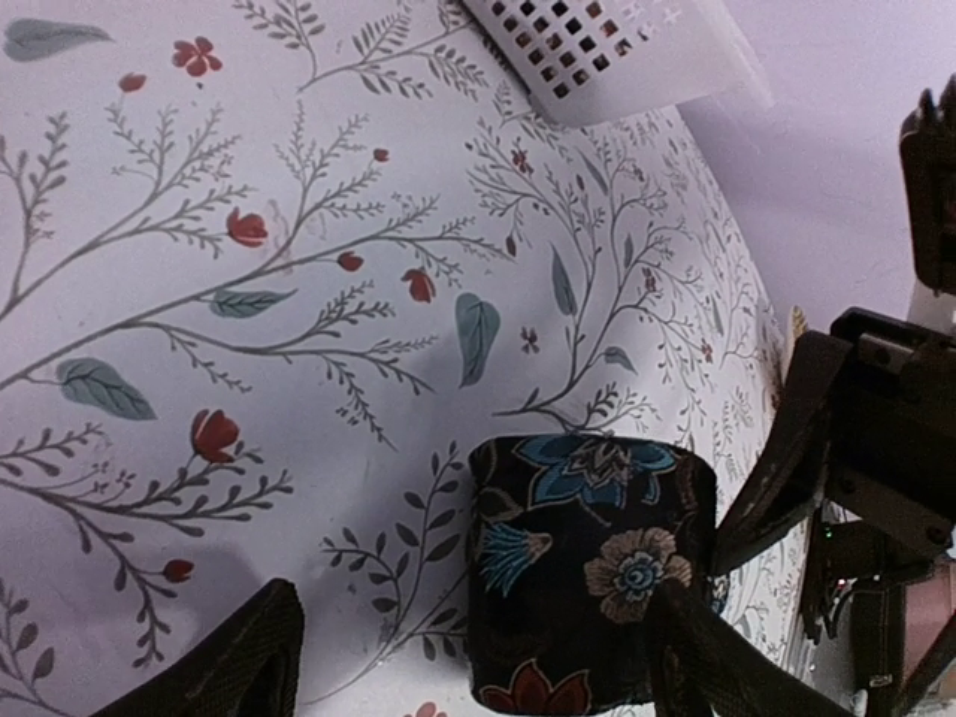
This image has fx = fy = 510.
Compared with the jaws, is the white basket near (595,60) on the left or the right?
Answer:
right
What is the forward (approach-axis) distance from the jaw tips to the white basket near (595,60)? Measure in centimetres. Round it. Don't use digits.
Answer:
seventeen centimetres
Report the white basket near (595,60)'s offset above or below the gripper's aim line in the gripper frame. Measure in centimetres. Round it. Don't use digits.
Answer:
twelve centimetres up
